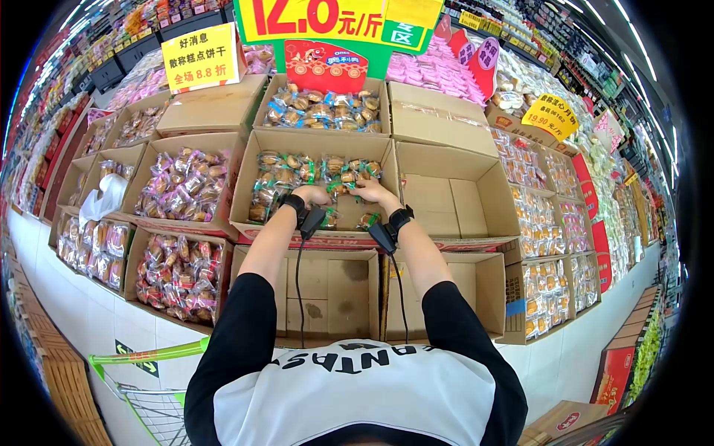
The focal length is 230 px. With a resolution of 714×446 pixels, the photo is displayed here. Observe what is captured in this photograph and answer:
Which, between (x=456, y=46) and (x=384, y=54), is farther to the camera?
(x=456, y=46)

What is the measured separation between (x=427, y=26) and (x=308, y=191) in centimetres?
59.3

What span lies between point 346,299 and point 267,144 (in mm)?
519

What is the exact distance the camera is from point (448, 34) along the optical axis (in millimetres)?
936

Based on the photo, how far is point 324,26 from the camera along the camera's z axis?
0.499 m

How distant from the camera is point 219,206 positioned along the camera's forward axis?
0.483m

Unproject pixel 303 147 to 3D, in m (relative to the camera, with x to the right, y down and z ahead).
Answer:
(-0.124, -0.190, 0.647)

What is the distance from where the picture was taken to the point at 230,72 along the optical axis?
1.911 ft

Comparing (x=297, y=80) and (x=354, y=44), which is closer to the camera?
(x=354, y=44)

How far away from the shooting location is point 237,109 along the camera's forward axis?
598 millimetres

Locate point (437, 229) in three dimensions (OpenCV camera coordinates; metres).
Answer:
(0.291, 0.055, 0.683)

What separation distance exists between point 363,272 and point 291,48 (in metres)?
0.748

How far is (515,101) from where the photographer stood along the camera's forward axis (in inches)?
25.56

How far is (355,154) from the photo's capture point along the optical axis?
668 millimetres

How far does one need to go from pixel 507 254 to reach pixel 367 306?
52.9 cm

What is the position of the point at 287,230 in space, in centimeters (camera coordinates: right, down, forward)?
(-10.7, 3.4, 40.9)

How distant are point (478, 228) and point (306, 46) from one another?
2.678ft

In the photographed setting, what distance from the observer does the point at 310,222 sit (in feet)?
1.495

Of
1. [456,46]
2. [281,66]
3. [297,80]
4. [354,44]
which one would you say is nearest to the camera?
[354,44]

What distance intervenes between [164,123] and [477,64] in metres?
1.284

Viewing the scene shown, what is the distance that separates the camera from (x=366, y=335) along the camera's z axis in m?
0.622

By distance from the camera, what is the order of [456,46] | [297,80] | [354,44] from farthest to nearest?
[456,46]
[297,80]
[354,44]

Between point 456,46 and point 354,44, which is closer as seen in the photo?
point 354,44
